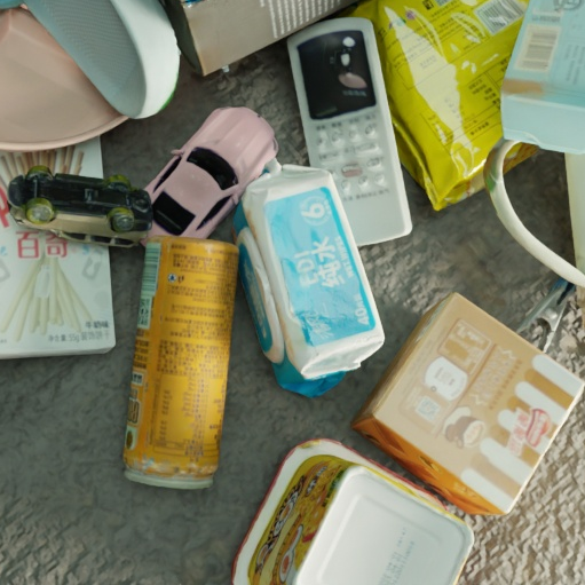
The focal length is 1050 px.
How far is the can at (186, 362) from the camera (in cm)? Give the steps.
Edge pixels: (192, 239), (168, 488)
Real size ≈ 15.2 cm
Apparent size = √((192 − 168)² + (488 − 239)²) = 250 px
Depth = focal length × real size ÷ apparent size = 1050 × 15.2 ÷ 250 = 63.8 cm
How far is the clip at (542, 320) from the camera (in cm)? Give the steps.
Edge pixels: (573, 284), (531, 341)
Real size ≈ 4.7 cm
Apparent size = √((573 − 531)² + (341 − 284)²) = 71 px
Depth = focal length × real size ÷ apparent size = 1050 × 4.7 ÷ 71 = 69.5 cm
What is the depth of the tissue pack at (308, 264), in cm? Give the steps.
Edge pixels: (270, 165), (336, 384)
Real size ≈ 14.2 cm
Apparent size = √((336 − 270)² + (384 − 165)²) = 229 px
Depth = focal length × real size ÷ apparent size = 1050 × 14.2 ÷ 229 = 65.1 cm
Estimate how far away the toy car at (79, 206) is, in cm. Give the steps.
Edge pixels: (7, 198), (152, 216)
Real size ≈ 9.0 cm
Apparent size = √((152 − 7)² + (216 − 198)²) = 146 px
Depth = focal length × real size ÷ apparent size = 1050 × 9.0 ÷ 146 = 64.7 cm
